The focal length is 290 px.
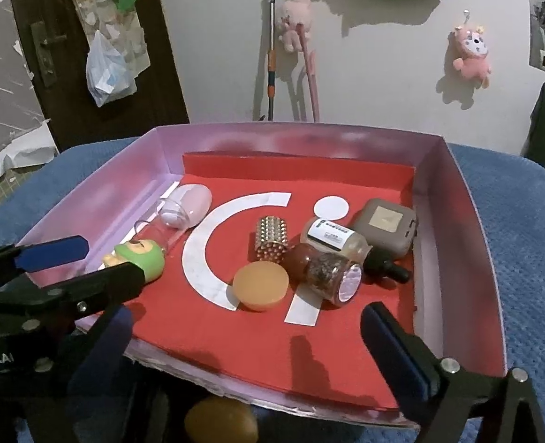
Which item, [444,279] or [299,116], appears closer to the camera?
[444,279]

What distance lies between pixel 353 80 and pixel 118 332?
4.284 ft

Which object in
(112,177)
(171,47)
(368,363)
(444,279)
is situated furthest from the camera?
(171,47)

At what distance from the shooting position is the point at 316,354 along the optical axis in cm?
15.8

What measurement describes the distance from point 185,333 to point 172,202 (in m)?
0.130

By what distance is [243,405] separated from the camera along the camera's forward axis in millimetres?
117

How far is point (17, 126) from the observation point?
584mm

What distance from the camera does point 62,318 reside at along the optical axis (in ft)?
0.266

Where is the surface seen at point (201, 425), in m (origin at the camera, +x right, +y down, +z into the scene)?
(-0.032, 0.099, 0.111)

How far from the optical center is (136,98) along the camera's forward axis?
1.122 metres

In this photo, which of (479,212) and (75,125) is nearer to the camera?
(479,212)

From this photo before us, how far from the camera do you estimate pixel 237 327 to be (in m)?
0.180

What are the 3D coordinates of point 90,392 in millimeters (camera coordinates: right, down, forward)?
(-53, 52, 62)

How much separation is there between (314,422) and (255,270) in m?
0.108

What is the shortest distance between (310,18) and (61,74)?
97.9 centimetres

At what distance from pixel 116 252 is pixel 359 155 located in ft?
0.750

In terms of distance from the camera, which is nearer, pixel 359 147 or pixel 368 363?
pixel 368 363

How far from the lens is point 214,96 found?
141.4 cm

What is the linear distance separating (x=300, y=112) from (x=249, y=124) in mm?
1135

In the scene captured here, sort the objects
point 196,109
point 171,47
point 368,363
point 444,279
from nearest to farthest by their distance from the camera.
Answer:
point 368,363 < point 444,279 < point 171,47 < point 196,109

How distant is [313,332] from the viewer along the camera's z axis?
0.557 feet

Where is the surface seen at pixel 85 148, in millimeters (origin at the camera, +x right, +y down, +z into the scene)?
(-400, -160, 513)

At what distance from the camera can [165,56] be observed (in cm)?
123.8
